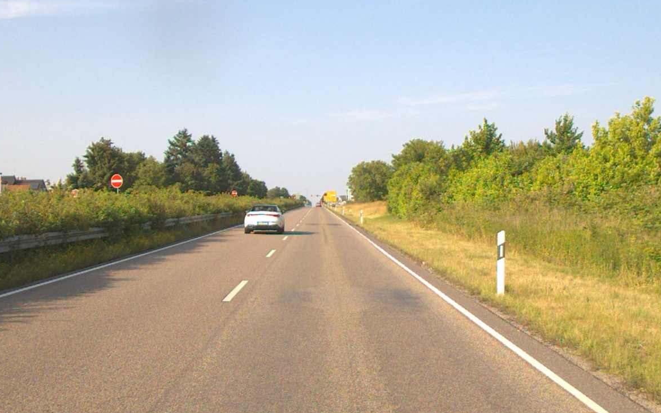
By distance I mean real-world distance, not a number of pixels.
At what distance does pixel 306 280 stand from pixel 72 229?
23.2 ft

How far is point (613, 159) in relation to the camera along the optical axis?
42.6 m

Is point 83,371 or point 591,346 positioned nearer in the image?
point 83,371

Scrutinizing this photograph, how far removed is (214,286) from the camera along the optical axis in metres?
16.6

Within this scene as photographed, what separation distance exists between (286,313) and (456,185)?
46.5 meters

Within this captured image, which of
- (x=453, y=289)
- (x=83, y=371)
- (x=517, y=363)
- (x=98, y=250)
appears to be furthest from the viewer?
(x=98, y=250)

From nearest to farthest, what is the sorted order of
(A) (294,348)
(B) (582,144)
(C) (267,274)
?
(A) (294,348), (C) (267,274), (B) (582,144)

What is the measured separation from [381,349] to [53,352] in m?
3.38

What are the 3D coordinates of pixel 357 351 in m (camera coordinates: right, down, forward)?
(0.28, 1.46, 9.63)

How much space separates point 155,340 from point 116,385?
2.46 meters

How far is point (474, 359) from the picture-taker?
9.22 meters

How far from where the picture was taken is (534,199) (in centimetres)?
4406

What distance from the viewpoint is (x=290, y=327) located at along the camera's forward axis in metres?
11.4

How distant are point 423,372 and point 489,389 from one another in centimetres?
86

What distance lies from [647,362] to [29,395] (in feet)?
19.4

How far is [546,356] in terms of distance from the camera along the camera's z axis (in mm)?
9502

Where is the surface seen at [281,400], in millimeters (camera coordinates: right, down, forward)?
(-382, 1452, 7178)

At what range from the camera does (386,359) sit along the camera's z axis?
30.2 ft

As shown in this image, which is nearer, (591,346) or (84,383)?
(84,383)

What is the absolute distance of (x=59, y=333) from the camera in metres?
10.7

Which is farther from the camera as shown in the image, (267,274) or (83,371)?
(267,274)

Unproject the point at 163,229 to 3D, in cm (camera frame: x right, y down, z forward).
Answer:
(-643, 82, 3513)

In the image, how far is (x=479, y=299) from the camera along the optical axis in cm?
1549
